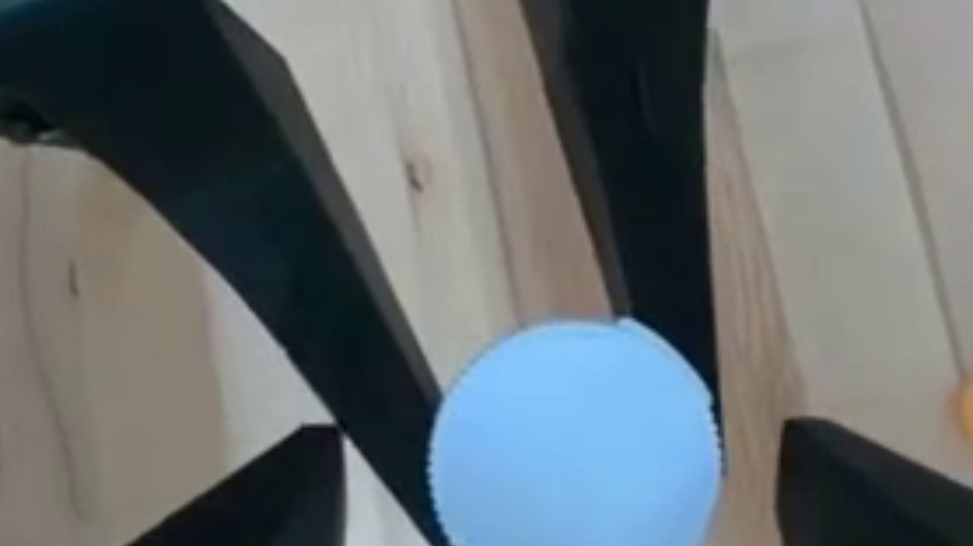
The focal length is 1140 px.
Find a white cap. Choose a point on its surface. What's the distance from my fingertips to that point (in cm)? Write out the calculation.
Where the fingertips would meet: at (561, 474), depth ≈ 11.0 cm
White cap: at (572, 442), depth ≈ 10.2 cm
Forward = object depth - fingertip depth = 10.2 - 11.0 = -0.8 cm
Right of the fingertips ≈ 0.0 cm
Down from the fingertips ≈ -0.4 cm
Total distance = sqrt(forward^2 + right^2 + down^2) = sqrt((-0.8)^2 + 0.0^2 + (-0.4)^2) = 0.9 cm
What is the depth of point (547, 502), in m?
0.101
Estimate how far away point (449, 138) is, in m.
0.362
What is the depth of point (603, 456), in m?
0.102
